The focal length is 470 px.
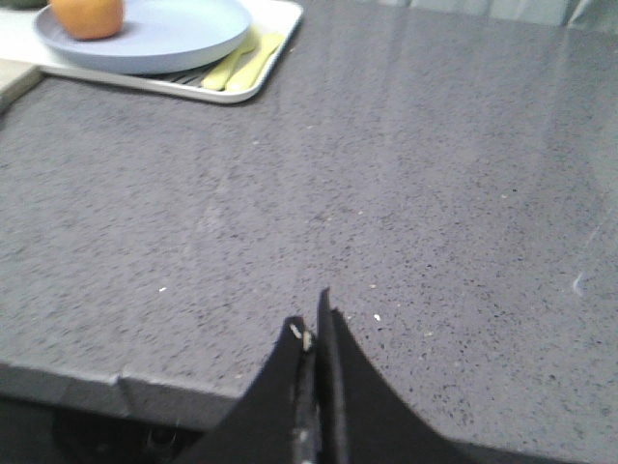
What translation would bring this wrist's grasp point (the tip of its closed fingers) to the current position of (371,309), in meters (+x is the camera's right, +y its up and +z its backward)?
(0.037, -0.023, -0.176)

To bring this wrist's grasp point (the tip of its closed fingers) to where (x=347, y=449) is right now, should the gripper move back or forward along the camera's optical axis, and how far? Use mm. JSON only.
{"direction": "back", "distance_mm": 53}

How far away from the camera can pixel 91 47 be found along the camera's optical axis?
518 millimetres

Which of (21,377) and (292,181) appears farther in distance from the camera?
(292,181)

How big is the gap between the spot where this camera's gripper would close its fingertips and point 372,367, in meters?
0.031

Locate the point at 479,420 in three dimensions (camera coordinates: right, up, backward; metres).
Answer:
(0.089, -0.102, -0.246)

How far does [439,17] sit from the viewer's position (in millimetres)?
683

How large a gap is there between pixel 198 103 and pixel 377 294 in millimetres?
269

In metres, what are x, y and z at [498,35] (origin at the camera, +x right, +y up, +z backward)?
(0.260, 0.250, -0.646)

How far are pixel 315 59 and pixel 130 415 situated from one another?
0.425m

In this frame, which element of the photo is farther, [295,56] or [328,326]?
[295,56]

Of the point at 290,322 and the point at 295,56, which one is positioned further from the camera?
the point at 295,56

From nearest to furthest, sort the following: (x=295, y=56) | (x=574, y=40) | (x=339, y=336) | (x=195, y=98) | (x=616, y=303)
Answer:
(x=339, y=336), (x=616, y=303), (x=195, y=98), (x=295, y=56), (x=574, y=40)

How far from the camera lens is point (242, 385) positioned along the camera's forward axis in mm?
251

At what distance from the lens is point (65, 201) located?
1.137ft

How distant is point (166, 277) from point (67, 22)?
0.349m

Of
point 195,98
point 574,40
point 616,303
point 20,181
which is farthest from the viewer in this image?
point 574,40

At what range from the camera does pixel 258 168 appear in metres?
0.391

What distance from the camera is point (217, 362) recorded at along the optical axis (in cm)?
25.9

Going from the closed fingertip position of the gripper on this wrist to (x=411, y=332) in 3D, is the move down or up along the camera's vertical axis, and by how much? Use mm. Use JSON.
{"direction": "down", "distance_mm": 34}

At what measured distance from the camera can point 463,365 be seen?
10.56 inches

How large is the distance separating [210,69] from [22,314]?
314 mm

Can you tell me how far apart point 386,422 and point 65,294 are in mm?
267

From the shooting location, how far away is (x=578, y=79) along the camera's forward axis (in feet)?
1.837

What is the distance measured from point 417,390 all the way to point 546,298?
0.117m

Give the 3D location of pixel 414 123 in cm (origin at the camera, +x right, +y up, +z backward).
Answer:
(10.6, 9.5, -46.4)

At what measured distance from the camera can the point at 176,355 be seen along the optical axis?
26.1 centimetres
